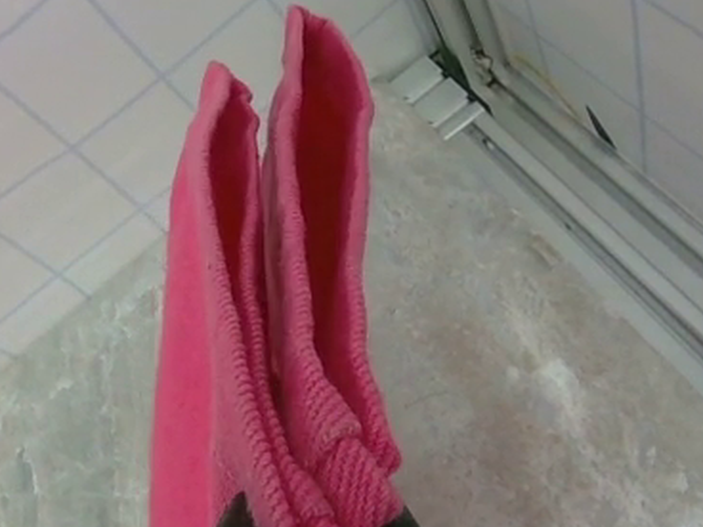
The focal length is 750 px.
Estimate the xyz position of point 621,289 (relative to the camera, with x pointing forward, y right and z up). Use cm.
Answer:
(39.4, 13.8, -1.3)

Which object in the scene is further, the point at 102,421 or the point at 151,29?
the point at 102,421

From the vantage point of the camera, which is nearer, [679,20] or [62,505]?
[679,20]

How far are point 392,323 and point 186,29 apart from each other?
20.3 cm

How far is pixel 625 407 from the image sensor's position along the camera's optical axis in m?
0.359

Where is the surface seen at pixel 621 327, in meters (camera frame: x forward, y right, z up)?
(0.375, 0.131, -0.031)

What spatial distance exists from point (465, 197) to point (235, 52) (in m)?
0.162

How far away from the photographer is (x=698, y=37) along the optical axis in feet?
0.990

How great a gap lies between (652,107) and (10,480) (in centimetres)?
44.7

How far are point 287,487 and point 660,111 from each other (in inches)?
13.60

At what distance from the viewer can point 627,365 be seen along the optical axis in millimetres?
367

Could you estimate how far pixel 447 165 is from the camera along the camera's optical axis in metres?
0.453

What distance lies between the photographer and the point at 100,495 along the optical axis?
17.72 inches

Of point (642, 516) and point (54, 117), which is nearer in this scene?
point (642, 516)

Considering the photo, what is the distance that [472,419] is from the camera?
15.11 inches

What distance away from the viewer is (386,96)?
0.495 metres

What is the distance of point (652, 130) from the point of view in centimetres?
39.9
